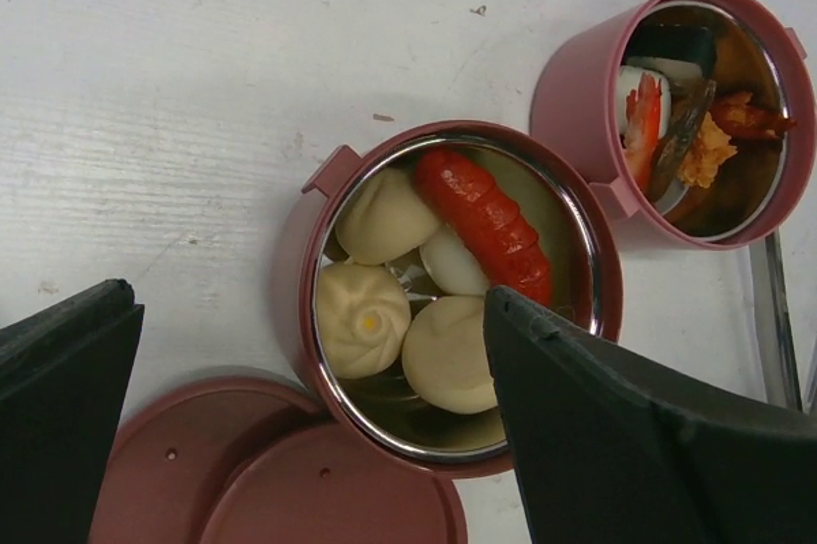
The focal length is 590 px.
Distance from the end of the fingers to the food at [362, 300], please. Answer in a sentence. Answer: The gap between the jaw tips and the food at [362, 300] is about 13.4 centimetres.
